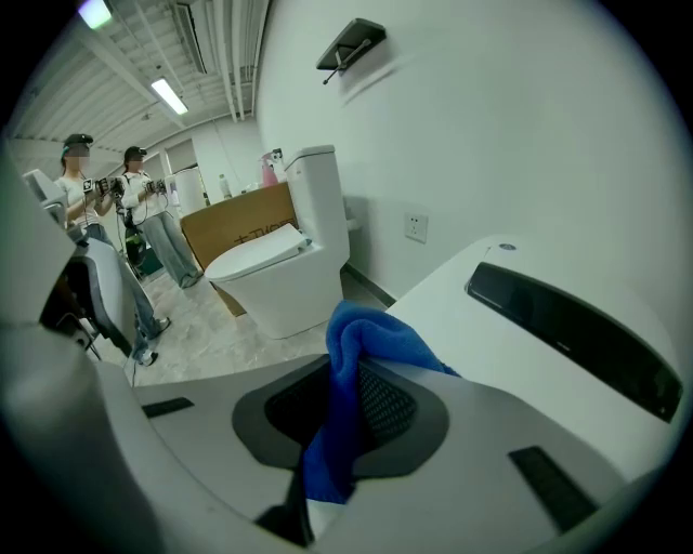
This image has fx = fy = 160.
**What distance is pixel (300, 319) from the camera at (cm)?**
About 74.6 centimetres.

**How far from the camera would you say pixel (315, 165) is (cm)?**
About 45.5 centimetres.

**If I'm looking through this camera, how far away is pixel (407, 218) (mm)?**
About 494 millimetres.

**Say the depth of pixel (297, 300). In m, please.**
About 0.672 metres.

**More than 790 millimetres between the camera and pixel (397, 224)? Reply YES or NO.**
NO.

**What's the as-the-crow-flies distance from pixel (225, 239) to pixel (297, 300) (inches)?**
About 20.5 inches.

